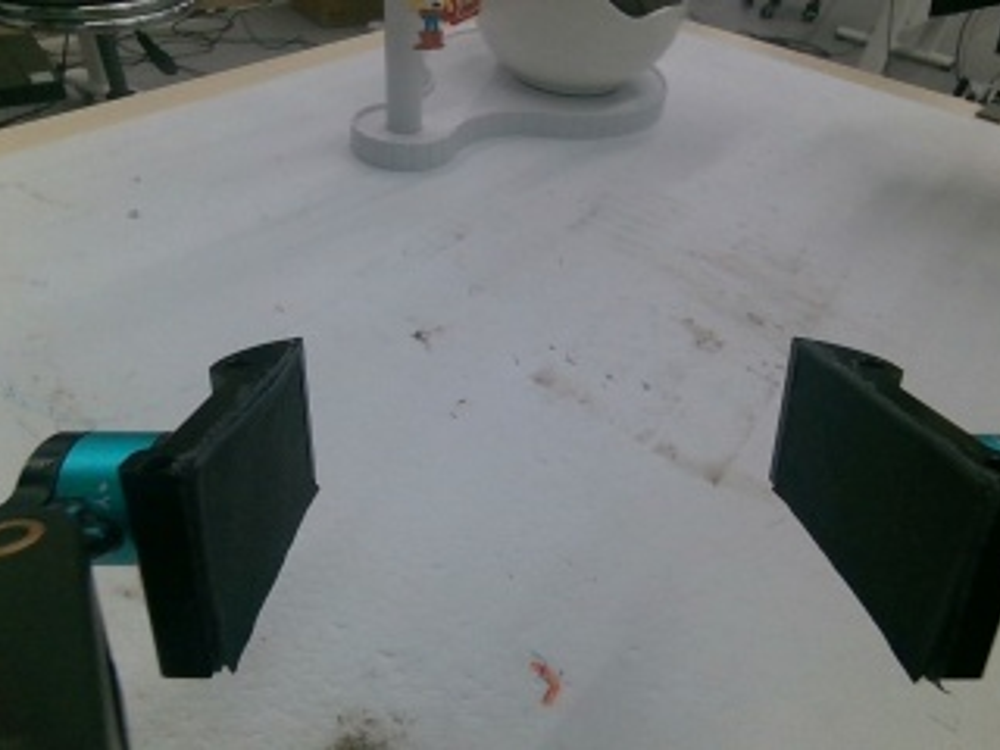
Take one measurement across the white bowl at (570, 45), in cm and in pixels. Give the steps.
Actual span ≈ 10.8 cm
Edges: (489, 46), (667, 46)
Span in pixels = 667 - 489 = 178 px
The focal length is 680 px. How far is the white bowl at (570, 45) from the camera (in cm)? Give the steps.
Distance = focal length × actual span / span in pixels = 680 × 10.8 / 178 = 41.3 cm
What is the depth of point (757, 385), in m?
0.264
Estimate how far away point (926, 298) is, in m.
0.323
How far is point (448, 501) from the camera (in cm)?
21.0
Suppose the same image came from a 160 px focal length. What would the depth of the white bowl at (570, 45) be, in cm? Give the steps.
Distance = focal length × actual span / span in pixels = 160 × 10.8 / 178 = 9.7 cm
